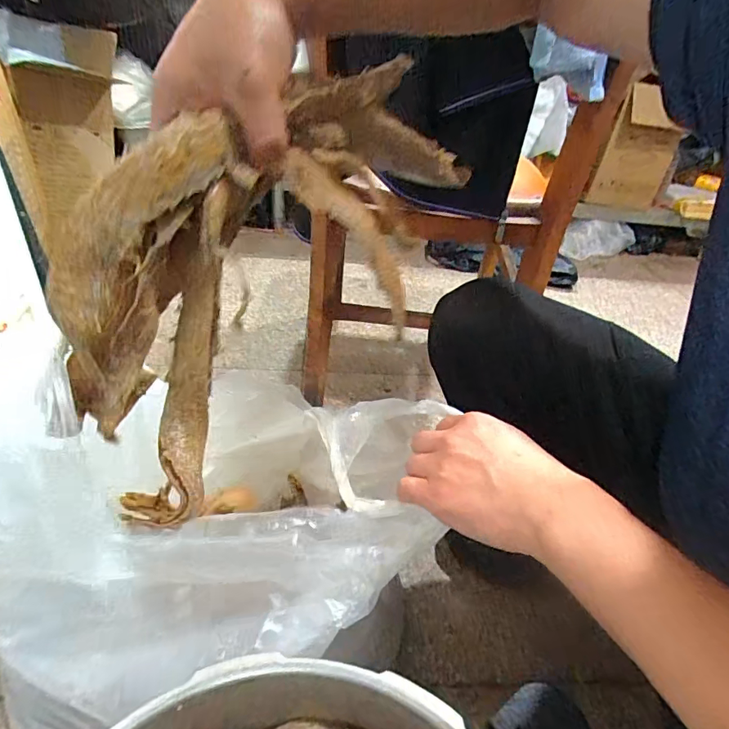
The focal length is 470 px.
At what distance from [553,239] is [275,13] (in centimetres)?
53.5

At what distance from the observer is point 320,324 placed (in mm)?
785

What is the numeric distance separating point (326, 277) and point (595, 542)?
561 millimetres

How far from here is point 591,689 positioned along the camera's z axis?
1.713ft

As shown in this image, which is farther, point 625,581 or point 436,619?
point 436,619

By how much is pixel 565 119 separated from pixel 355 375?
3.699 ft

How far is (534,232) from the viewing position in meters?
0.693

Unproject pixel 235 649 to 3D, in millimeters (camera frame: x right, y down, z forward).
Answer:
(-104, 230, 378)

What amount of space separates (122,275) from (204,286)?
0.177 ft

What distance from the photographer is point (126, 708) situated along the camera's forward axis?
1.243 feet

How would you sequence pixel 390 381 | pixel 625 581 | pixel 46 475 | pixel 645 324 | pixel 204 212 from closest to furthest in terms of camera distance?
pixel 625 581 → pixel 204 212 → pixel 46 475 → pixel 390 381 → pixel 645 324

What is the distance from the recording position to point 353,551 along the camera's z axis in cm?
34.6

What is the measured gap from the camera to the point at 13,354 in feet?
2.310

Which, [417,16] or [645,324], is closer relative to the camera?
[417,16]

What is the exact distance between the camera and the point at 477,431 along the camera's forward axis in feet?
1.046

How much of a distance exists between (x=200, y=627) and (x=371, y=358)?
2.465 feet

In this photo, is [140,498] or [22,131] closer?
[140,498]

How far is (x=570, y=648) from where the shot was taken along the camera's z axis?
0.559 metres

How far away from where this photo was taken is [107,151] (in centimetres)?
123.0

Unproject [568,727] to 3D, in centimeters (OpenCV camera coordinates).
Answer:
(14.3, 25.4, 32.7)

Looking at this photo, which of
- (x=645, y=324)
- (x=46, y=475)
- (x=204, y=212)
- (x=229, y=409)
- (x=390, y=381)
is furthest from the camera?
(x=645, y=324)

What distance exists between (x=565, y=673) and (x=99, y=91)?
4.764 ft

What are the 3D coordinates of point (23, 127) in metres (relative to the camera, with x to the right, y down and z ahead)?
(-0.774, -0.537, 1.060)
